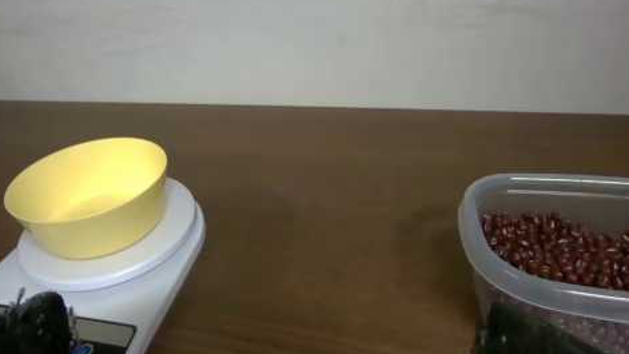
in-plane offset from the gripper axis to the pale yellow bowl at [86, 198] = left 17.2 cm, down 11.8 cm
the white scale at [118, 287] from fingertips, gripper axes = left 11.7 cm, down 14.3 cm, forward 17.3 cm
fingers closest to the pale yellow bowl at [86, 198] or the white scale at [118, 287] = white scale
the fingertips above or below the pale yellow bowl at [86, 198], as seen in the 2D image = below
